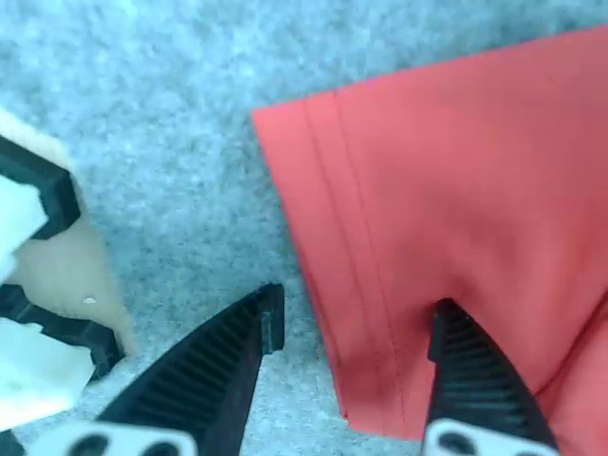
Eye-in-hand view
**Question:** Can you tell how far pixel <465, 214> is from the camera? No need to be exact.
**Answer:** 10cm

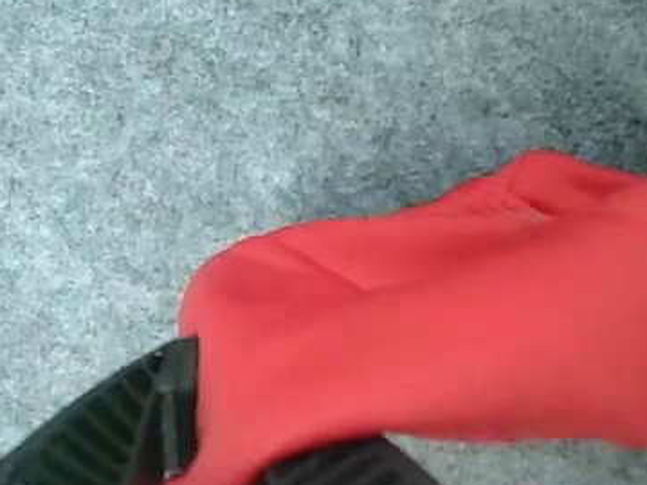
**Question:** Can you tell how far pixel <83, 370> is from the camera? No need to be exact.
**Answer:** 20cm

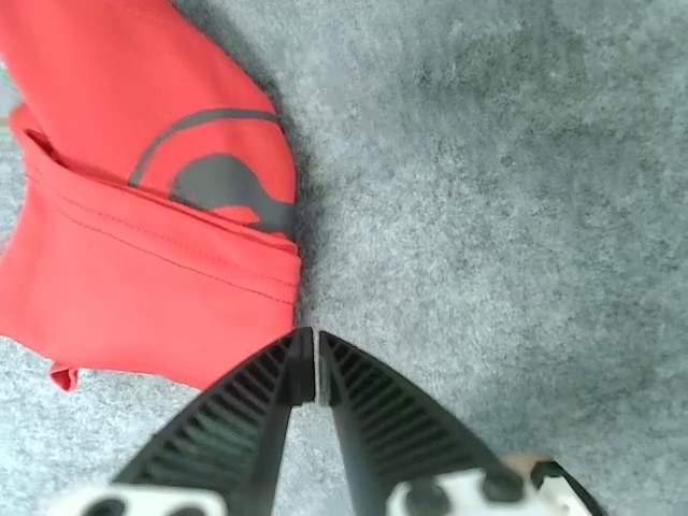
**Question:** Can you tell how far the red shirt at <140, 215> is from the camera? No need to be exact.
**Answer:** 18cm

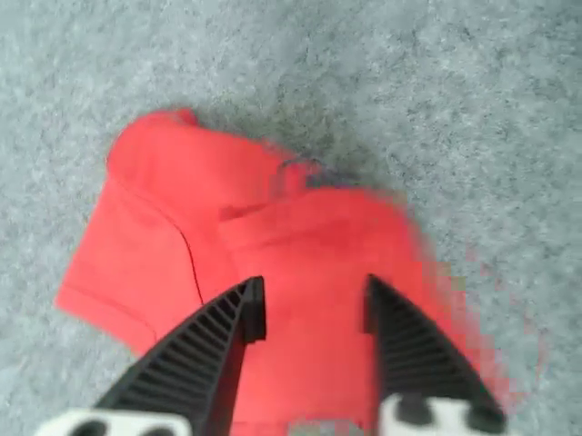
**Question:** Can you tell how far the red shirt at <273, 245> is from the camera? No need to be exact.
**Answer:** 24cm

